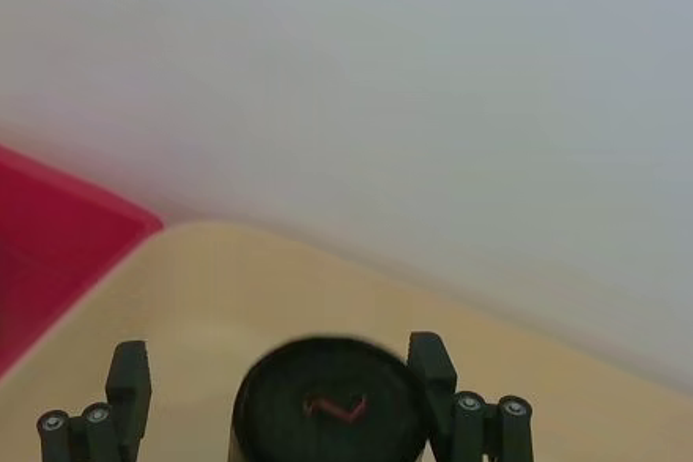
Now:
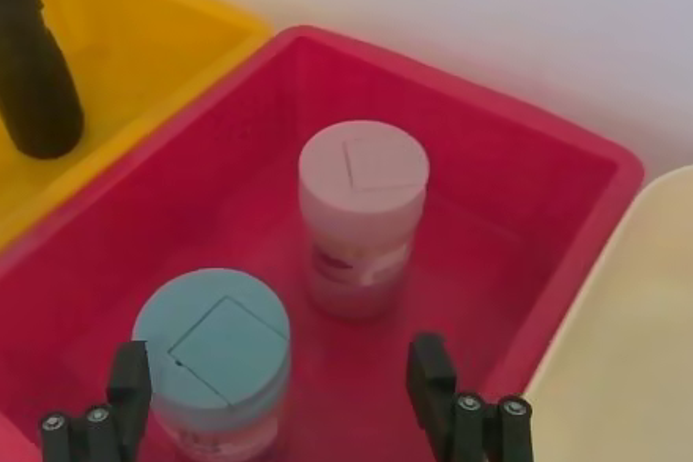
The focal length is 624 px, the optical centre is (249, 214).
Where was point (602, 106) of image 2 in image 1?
[162, 193]
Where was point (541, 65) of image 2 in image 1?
[119, 162]
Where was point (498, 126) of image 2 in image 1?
[73, 202]
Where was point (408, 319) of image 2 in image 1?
out of view
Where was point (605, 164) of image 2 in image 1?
[141, 227]
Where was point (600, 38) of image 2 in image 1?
[151, 142]
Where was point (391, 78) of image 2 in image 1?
out of view
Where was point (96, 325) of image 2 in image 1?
out of view
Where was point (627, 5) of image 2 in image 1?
[160, 119]
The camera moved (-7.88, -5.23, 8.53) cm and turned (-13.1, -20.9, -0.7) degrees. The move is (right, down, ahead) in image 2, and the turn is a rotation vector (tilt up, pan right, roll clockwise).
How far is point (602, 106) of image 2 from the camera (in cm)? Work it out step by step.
Match in image 1: (162, 193)
Lens distortion: small
Corrected for the turn = (162, 193) rotated by (13.1, 20.9, 0.7) degrees = (396, 44)
Disparity in x = 396 - 602 = -206 px
Pixels from centre = 396 - 249 = 147 px
Depth = (focal length × move right - pixels from centre × move ahead) / disparity = (624 × (-7.88) - 147 × 8.53) / (-206) = (-4917.12 - 1253.91) / (-206) = -6171.03 / (-206) = 30.0 cm
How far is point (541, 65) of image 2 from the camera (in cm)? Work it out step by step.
Match in image 1: (119, 162)
Lens distortion: small
Corrected for the turn = (119, 162) rotated by (13.1, 20.9, 0.7) degrees = (351, 12)
Disparity in x = 351 - 541 = -190 px
Pixels from centre = 351 - 249 = 102 px
Depth = (focal length × move right - pixels from centre × move ahead) / disparity = (624 × (-7.88) - 102 × 8.53) / (-190) = (-4917.12 - 870.06) / (-190) = -5787.18 / (-190) = 30.5 cm
